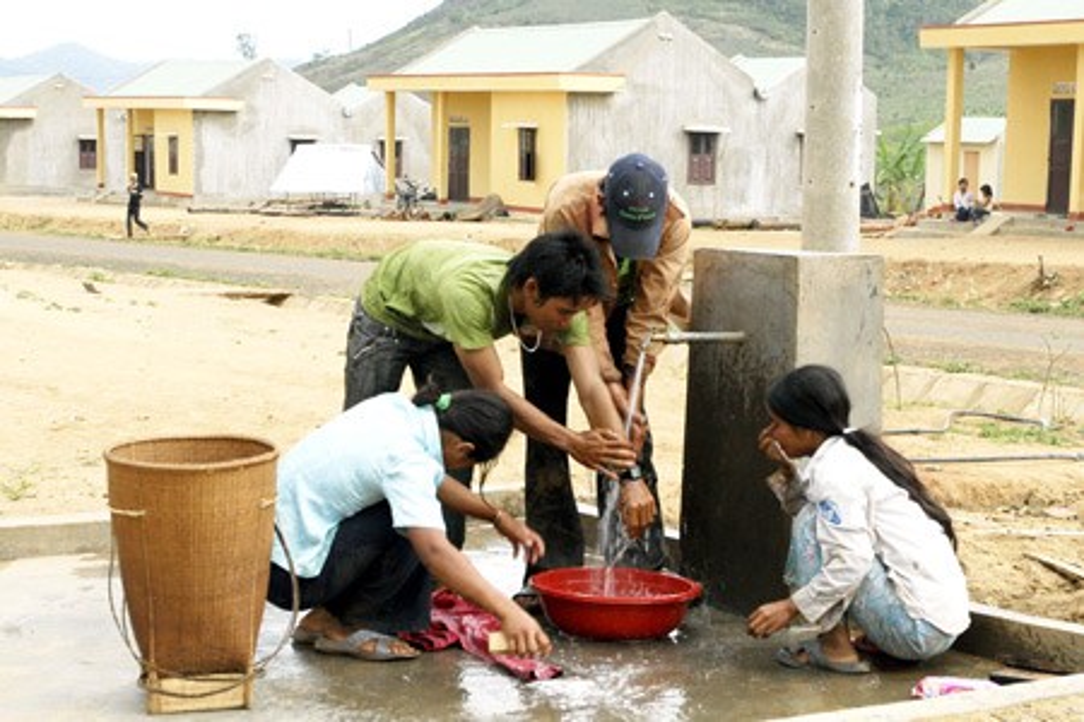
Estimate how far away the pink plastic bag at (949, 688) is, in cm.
548.8
